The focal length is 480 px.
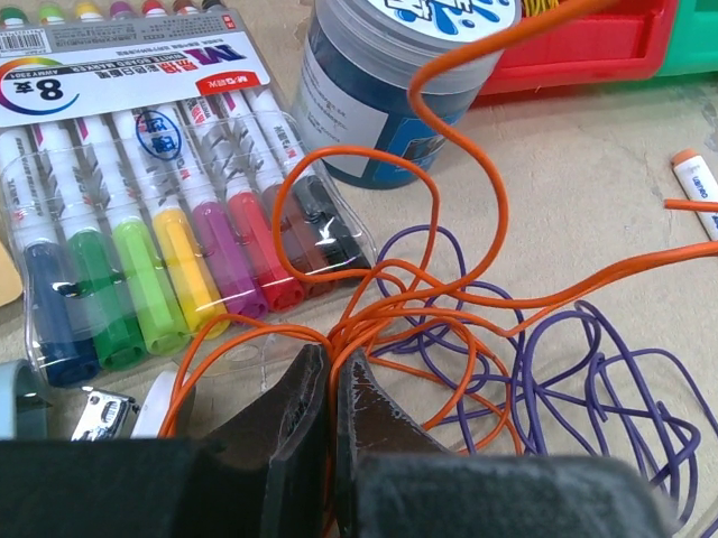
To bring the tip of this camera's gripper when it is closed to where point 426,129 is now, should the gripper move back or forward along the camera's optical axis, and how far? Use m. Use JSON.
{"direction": "forward", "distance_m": 0.019}

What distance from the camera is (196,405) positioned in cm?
14.1

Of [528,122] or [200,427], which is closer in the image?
[200,427]

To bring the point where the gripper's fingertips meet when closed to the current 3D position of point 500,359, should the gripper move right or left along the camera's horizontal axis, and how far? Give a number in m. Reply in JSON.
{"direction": "right", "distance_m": 0.059}

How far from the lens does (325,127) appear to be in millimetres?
175

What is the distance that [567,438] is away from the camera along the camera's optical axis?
0.169m

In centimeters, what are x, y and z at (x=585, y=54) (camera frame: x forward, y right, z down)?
(21.7, 10.2, -9.7)

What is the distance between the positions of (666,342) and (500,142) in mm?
114

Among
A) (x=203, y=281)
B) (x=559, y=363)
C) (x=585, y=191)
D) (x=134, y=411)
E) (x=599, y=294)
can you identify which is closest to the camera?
(x=134, y=411)

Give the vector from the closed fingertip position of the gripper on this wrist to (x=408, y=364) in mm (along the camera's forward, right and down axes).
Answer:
(17, 24, 6)

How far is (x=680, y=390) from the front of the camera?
192 millimetres

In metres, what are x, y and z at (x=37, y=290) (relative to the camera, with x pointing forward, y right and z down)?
(0.131, -0.088, 0.006)

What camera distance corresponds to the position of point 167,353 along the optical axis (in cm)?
14.3

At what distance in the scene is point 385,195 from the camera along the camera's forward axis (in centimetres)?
19.5

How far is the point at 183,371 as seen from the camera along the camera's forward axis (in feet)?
0.423

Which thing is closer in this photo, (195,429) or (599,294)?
(195,429)

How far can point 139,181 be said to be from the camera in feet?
0.513

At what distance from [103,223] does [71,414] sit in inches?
2.20

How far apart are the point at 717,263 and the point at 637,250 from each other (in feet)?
0.155

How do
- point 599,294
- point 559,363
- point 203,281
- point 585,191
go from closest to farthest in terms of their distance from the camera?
point 203,281 → point 559,363 → point 599,294 → point 585,191

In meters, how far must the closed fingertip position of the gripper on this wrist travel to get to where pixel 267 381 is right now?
0.023

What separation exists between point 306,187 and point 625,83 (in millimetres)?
221

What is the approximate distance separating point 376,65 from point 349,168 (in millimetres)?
47

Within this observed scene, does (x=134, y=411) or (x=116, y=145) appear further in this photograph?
(x=116, y=145)

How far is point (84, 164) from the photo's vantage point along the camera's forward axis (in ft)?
0.504

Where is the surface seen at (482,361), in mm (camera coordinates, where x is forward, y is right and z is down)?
(168, 43, 32)

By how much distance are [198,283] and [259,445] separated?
8.3 cm
